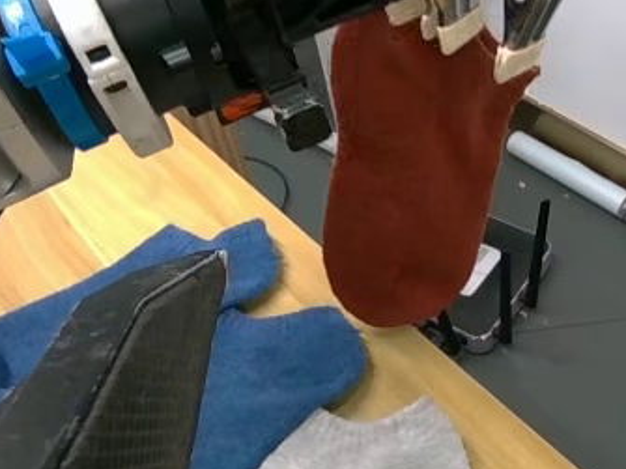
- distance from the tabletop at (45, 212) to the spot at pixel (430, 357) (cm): 28
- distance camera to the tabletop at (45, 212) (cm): 50
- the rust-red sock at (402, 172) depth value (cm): 31
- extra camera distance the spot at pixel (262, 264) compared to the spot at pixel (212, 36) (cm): 22
